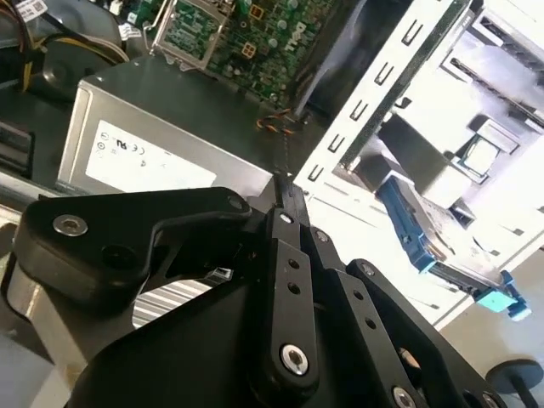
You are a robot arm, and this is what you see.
In the actual world, pixel 184,59 is how far from pixel 376,248?
Answer:
12.9 in
How far away from the viewer does pixel 67,178 sit?
Answer:
8.9 in
Tell me the distance from the viewpoint to pixel 409,332.
Answer:
3.7 in
